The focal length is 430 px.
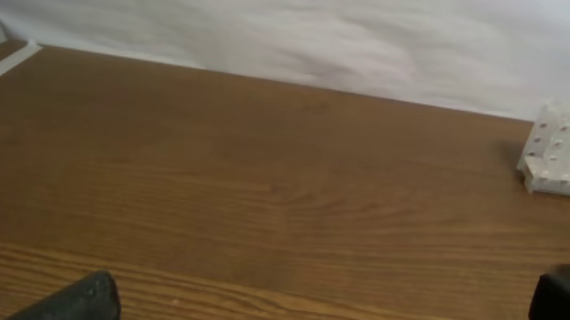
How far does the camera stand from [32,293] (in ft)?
0.993

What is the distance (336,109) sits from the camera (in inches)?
22.64

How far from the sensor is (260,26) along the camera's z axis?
1.983ft

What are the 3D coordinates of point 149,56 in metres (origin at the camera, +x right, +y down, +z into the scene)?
(-0.208, -0.161, 0.670)

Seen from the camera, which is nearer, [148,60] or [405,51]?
[405,51]

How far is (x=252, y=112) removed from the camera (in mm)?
546

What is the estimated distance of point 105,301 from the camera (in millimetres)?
99

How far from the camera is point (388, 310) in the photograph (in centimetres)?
30.3

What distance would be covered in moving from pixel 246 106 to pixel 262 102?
0.94 inches

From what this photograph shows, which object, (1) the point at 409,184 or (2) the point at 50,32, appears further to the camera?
(2) the point at 50,32

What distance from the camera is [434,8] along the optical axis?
0.540 metres

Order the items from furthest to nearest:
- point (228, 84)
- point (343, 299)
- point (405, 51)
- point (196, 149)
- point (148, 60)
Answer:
point (148, 60) → point (228, 84) → point (405, 51) → point (196, 149) → point (343, 299)

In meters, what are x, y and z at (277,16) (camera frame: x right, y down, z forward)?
(-0.009, -0.203, 0.592)

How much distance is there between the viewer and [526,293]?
320 mm

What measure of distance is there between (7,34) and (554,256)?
32.15 inches

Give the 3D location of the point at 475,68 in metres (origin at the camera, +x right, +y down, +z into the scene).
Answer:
(0.267, -0.128, 0.567)

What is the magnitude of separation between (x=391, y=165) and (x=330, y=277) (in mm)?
182

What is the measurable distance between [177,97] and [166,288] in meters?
0.318

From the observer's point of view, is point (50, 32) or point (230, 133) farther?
point (50, 32)

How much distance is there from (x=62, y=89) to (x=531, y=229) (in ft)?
1.877

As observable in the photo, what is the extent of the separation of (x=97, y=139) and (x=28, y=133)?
72mm

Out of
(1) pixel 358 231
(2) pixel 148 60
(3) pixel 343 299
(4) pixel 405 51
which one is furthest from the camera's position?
(2) pixel 148 60

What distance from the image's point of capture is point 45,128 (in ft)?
1.580
